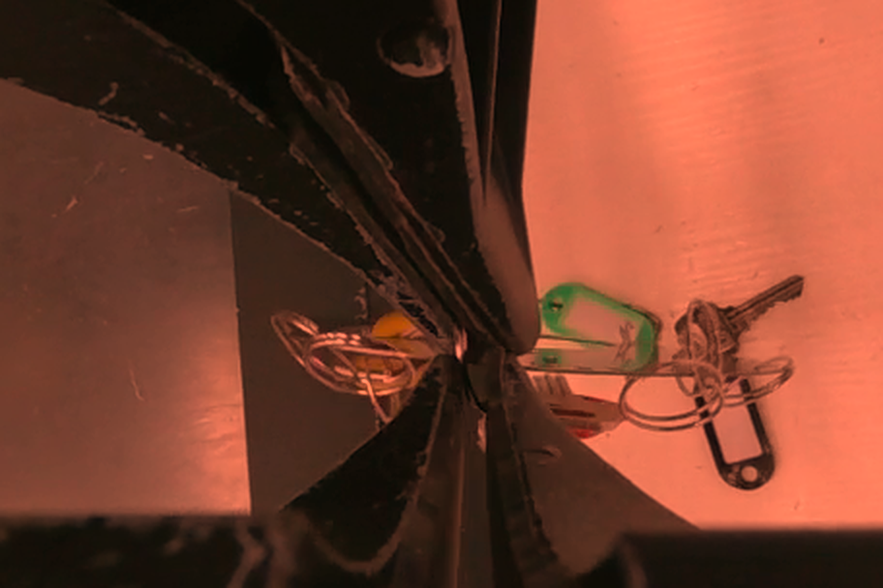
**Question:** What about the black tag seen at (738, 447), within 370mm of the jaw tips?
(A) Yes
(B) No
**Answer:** A

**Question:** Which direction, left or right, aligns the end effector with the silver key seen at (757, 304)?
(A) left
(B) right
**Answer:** B

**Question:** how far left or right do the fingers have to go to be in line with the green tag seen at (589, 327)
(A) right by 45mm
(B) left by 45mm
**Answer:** A

